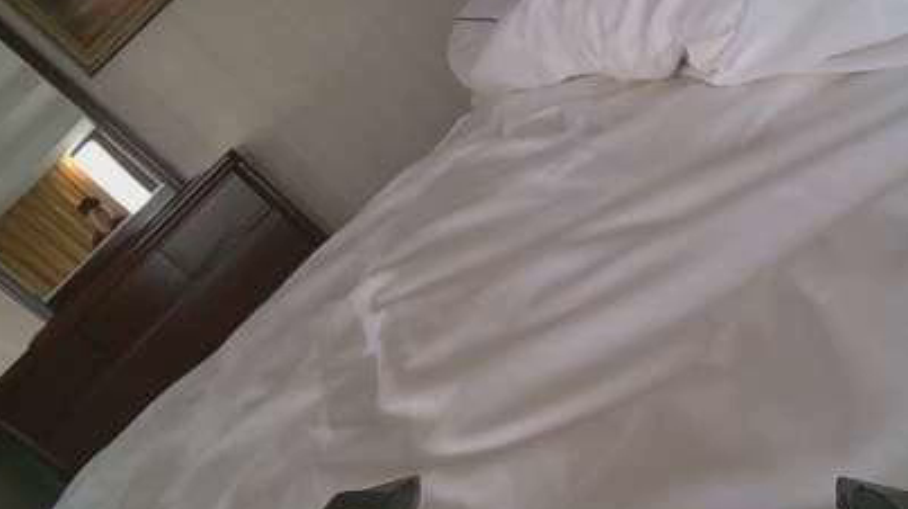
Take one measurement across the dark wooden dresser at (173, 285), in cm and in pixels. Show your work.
Physical size: about 113.8 cm
Opposite edges: (17, 435), (274, 189)
Apparent size = sqrt((274 - 17)^2 + (435 - 189)^2) = 356 px
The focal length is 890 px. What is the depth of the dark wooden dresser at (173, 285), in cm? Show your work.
Distance from the camera = focal length * physical size / apparent size = 890 * 113.8 / 356 = 284.5 cm
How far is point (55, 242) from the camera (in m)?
3.130
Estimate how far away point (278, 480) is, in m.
0.676
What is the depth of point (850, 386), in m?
0.301
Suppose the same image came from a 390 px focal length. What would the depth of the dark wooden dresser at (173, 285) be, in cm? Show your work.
Distance from the camera = focal length * physical size / apparent size = 390 * 113.8 / 356 = 124.7 cm
